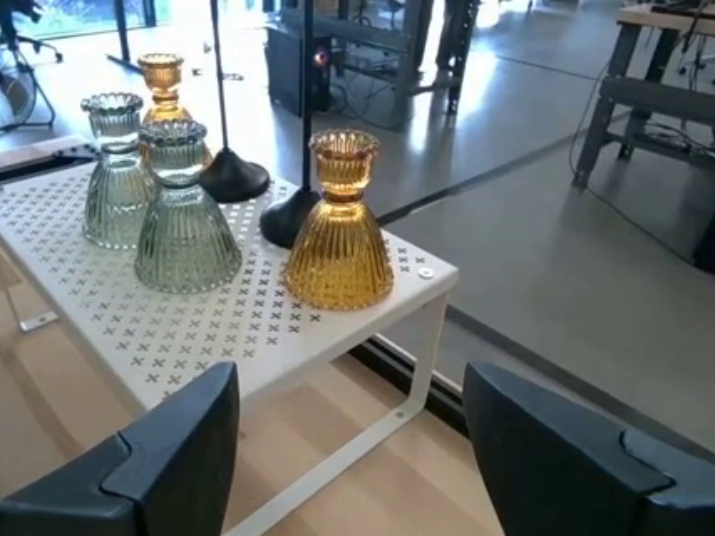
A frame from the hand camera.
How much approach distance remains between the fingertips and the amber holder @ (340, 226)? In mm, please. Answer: About 219 mm along the axis.
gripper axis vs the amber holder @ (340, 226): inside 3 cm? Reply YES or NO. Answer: YES
